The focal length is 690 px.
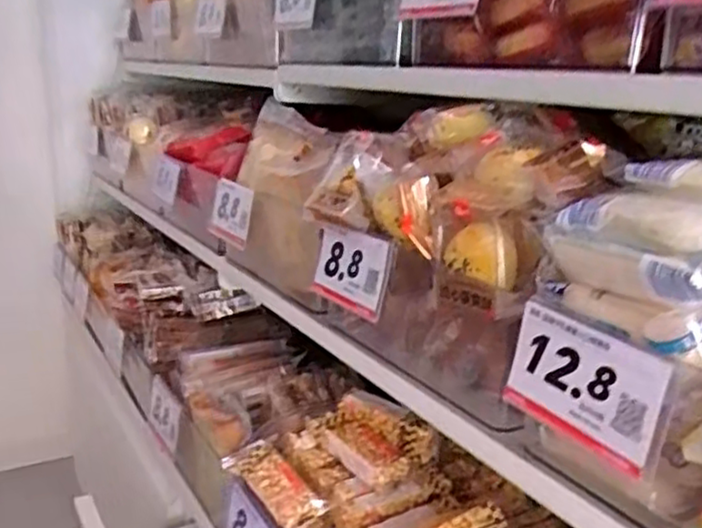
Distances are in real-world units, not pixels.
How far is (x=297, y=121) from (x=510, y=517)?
1.406 ft

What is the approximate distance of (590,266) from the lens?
0.360 metres

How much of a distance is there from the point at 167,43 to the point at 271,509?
79.3 cm

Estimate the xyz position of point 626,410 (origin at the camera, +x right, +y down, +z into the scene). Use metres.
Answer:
(0.135, 0.071, 0.338)

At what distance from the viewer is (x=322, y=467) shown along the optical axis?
615mm

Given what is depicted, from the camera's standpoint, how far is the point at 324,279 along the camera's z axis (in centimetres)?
58.8

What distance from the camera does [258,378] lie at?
789 mm

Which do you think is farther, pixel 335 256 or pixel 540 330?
pixel 335 256

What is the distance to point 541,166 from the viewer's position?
410mm

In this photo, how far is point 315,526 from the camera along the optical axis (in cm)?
57.7

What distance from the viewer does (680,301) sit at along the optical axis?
310 mm

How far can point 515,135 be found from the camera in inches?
18.86

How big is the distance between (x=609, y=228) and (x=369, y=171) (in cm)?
21.4

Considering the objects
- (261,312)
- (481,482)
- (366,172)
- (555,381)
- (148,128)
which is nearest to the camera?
(555,381)

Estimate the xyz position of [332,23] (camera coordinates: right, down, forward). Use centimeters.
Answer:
(-1.8, -23.4, 68.0)

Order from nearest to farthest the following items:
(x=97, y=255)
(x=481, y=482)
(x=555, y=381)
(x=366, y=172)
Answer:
(x=555, y=381) < (x=366, y=172) < (x=481, y=482) < (x=97, y=255)

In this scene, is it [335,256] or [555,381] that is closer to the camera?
[555,381]

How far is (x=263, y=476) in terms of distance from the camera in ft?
1.974

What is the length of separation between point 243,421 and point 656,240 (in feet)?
1.480

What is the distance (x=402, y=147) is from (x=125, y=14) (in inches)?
31.79

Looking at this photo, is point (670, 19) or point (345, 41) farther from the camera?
point (345, 41)

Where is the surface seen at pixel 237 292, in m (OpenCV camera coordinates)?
(-0.142, 0.036, 0.871)

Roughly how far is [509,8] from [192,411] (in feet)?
1.630
